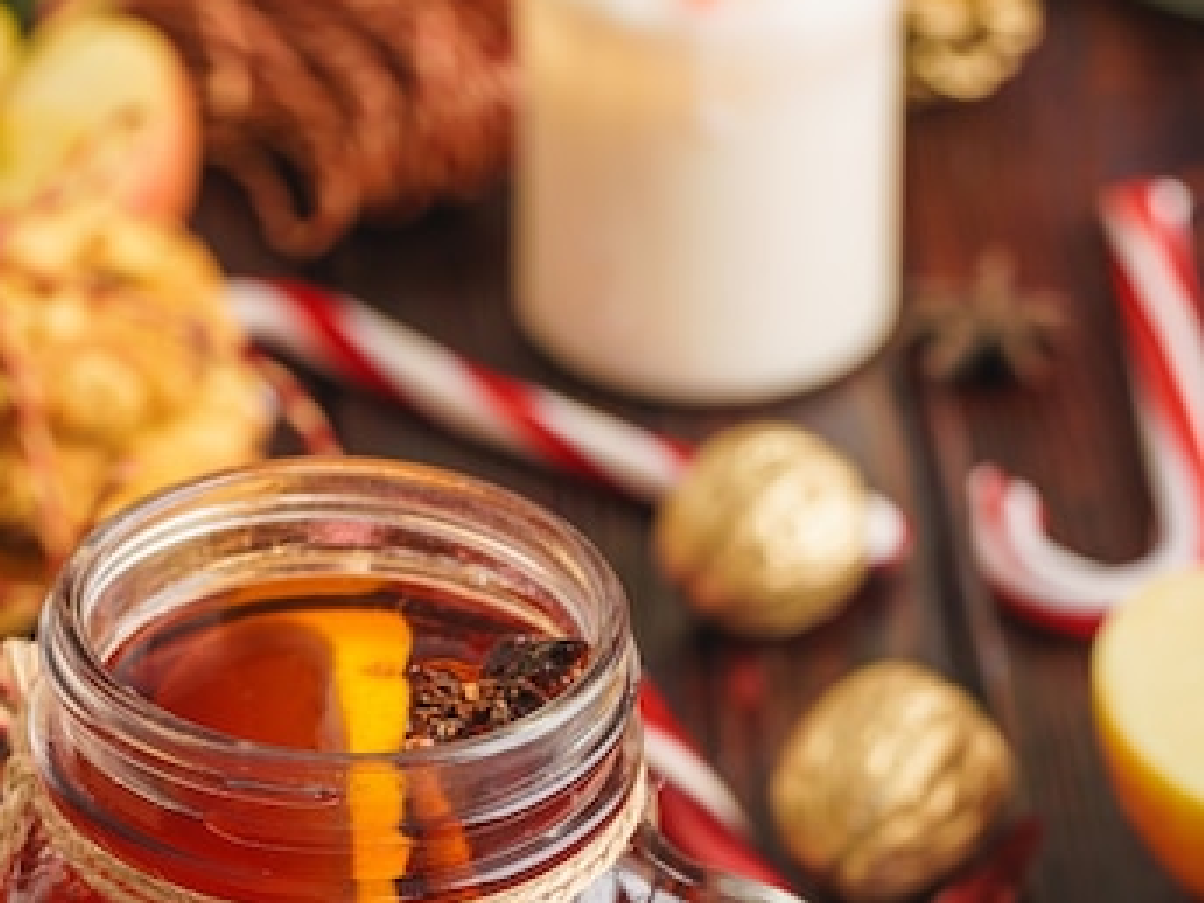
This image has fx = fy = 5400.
[INFO] the white pillar candle at <708, 127>–the candy cane at <484, 397> distance (centimetres): 5.4
